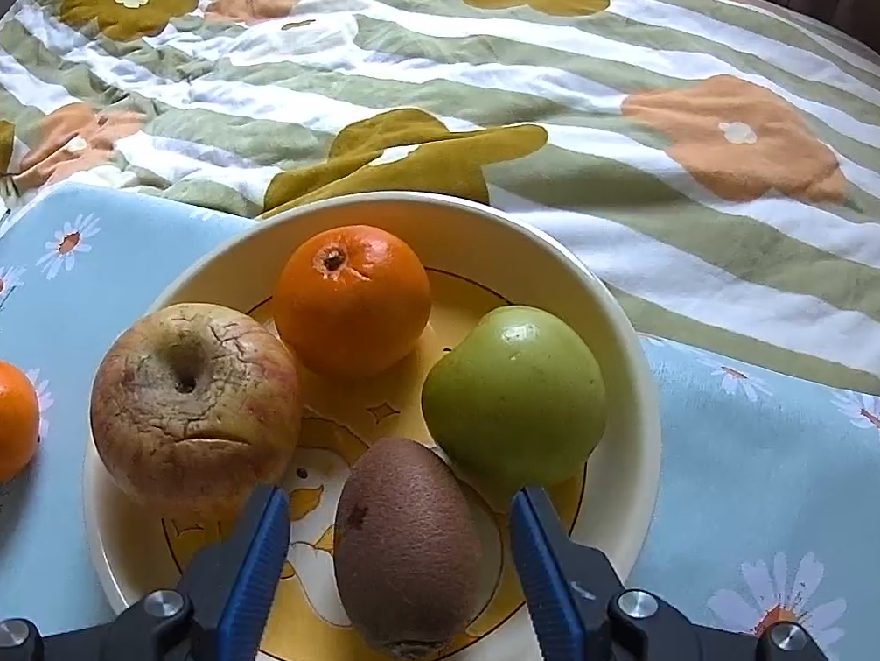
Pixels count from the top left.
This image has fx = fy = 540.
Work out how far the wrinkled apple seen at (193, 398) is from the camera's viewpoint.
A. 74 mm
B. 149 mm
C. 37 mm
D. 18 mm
B
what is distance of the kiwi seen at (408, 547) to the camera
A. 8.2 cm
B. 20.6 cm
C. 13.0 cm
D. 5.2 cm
C
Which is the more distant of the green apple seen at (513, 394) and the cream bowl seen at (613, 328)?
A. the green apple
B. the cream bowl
B
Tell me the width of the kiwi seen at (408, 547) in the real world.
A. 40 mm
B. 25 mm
A
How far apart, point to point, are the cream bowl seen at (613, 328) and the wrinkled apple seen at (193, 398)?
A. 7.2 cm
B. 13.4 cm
B
